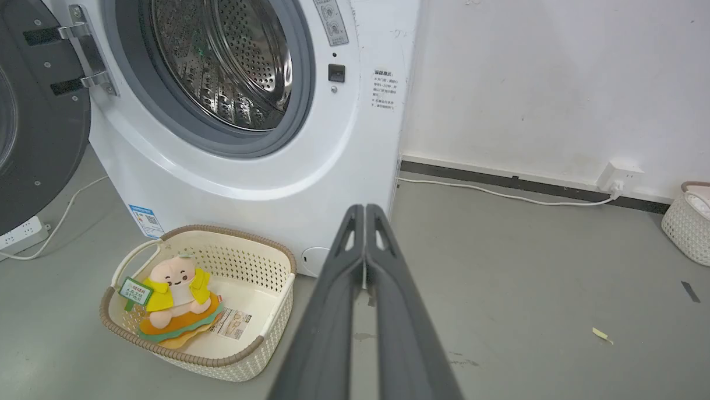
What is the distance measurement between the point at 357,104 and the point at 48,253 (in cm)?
91.6

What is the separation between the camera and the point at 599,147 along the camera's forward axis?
2.728 feet

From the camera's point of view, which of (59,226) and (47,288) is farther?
(59,226)

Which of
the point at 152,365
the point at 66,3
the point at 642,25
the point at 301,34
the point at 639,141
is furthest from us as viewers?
the point at 639,141

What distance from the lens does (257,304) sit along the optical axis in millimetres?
628

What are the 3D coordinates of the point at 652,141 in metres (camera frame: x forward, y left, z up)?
(0.782, -0.861, 0.169)

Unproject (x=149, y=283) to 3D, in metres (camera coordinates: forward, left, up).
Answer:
(0.506, 0.367, -0.149)

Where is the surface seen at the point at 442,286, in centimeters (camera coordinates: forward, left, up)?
(68.8, -21.1, -20.8)

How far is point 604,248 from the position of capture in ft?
2.59

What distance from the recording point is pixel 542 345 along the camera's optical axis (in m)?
0.58

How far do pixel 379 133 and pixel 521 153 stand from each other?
27.99 inches

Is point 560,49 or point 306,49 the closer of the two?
point 306,49

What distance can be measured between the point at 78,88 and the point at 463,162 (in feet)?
3.18

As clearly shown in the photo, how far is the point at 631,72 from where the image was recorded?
696 mm

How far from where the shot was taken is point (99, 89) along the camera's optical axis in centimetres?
47.8

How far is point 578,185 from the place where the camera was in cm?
91.0

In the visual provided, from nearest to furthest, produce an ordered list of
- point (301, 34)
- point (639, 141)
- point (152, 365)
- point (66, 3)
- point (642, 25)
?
point (301, 34), point (66, 3), point (152, 365), point (642, 25), point (639, 141)

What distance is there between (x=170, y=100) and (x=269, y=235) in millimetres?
308

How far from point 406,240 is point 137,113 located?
66.6cm

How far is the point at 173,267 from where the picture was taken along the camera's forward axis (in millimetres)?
521

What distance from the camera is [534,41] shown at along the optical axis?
27.99 inches

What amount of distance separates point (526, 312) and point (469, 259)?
175 mm

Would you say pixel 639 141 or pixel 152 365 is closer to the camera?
pixel 152 365
